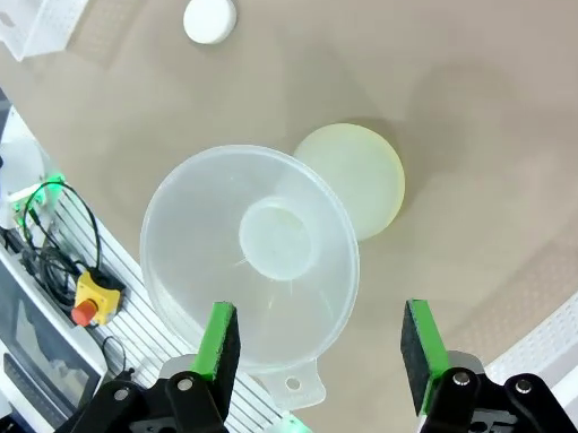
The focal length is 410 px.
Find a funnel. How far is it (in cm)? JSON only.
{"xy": [250, 254], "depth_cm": 22.2}
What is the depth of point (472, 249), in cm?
34.6
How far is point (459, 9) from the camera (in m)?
0.293
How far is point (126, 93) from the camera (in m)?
0.421
